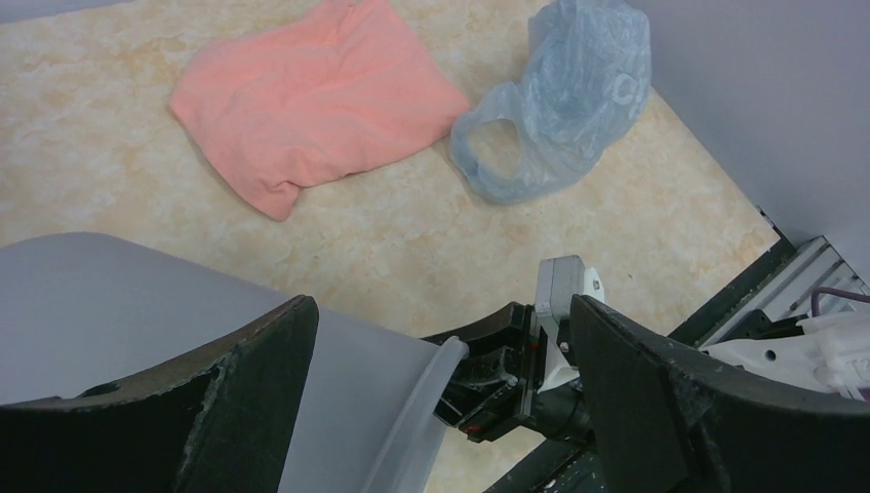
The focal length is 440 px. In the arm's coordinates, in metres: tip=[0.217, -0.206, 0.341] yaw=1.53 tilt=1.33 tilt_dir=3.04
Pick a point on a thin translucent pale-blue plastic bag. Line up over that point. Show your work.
Thin translucent pale-blue plastic bag: pixel (571, 107)
Where the gripper would land: (363, 407)
Error right in the image ≈ 0.213 m
Error up in the image ≈ 0.333 m
Image right, in the arm's axes = (cos(yaw), sin(yaw)) = (cos(1.53), sin(1.53)) = (0.041, 0.999)
Image up, in the arm's axes = (-sin(yaw), cos(yaw)) = (-0.999, 0.041)
Move = error right * image right + error up * image up = 0.213 * (0.041, 0.999) + 0.333 * (-0.999, 0.041) = (-0.324, 0.226) m
New position = tip + move = (0.217, -0.206) + (-0.324, 0.226) = (-0.107, 0.020) m
Length of the move = sqrt((-0.324)^2 + 0.226^2) = 0.395 m
Lined up before the move (within 0.02 m)? 0.395 >= 0.02, so no
